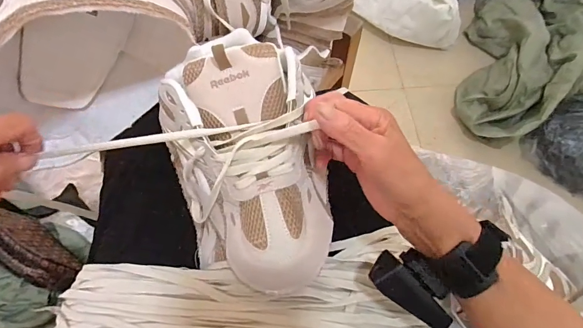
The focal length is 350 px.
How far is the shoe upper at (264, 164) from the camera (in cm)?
32.3
